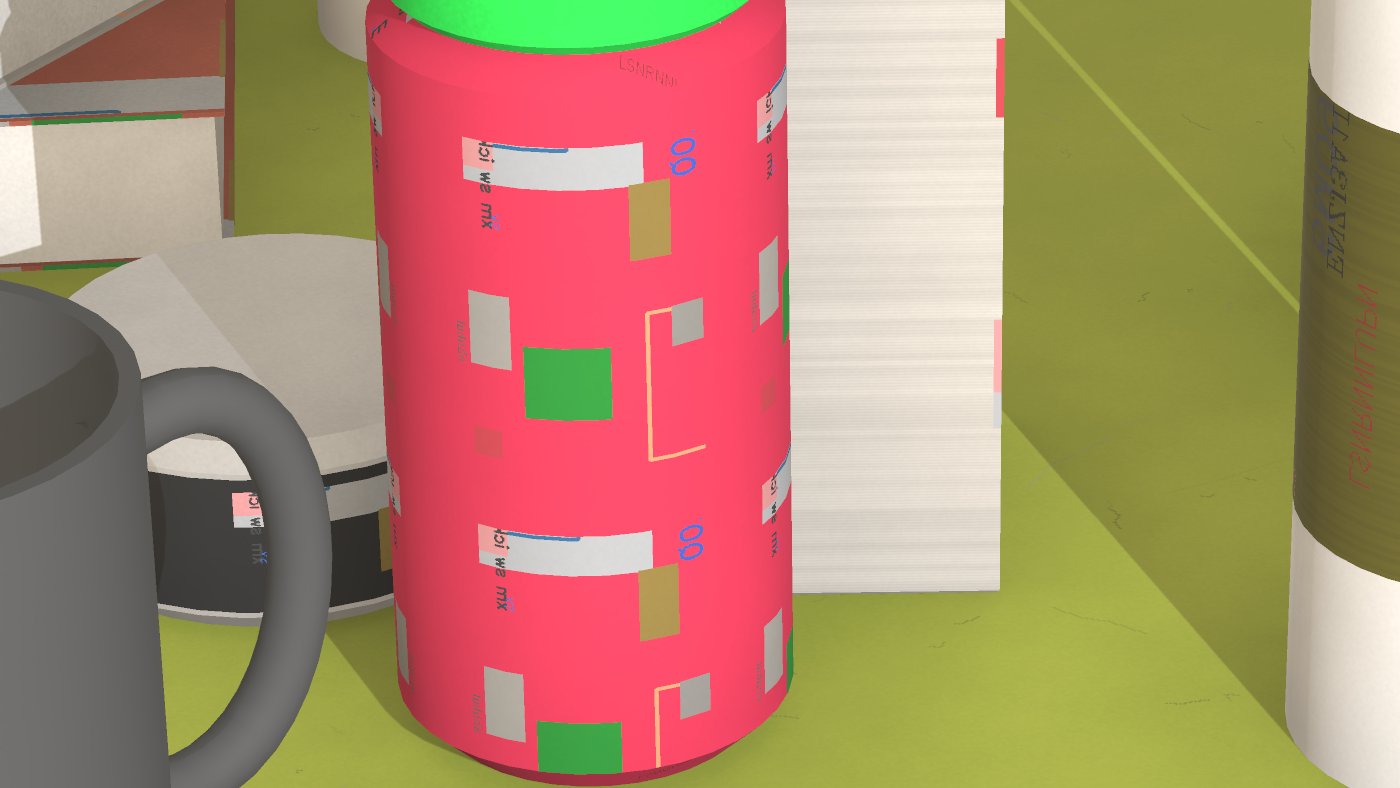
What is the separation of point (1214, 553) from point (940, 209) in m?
0.087

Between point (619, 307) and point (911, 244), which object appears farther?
point (911, 244)

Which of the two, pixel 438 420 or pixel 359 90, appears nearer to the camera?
pixel 438 420

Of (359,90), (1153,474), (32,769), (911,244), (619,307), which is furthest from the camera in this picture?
(359,90)

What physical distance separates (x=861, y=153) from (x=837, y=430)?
51 mm

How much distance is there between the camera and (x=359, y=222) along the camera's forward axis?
1.059 meters

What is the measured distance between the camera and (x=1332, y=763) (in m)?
0.876

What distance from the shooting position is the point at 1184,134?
3.568 ft

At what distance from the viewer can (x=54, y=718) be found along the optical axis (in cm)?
76.3

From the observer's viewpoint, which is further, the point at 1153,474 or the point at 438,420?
the point at 1153,474

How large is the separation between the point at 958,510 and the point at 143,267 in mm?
152

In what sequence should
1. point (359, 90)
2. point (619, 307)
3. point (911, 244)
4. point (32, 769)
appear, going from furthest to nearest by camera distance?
point (359, 90) → point (911, 244) → point (619, 307) → point (32, 769)

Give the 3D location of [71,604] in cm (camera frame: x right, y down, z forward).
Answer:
(-8.6, 2.9, 75.9)

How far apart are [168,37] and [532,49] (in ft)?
0.843

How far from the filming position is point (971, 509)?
3.026ft

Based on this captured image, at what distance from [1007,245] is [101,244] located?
170mm

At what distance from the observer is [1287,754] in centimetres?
88.4

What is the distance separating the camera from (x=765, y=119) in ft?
2.746

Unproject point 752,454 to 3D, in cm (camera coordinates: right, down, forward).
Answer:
(0.8, 0.9, 85.9)

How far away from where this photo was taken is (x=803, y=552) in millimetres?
926

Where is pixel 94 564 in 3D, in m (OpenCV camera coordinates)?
(-0.083, 0.023, 0.761)

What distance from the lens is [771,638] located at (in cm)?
87.9

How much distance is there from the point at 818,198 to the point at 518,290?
0.080 metres
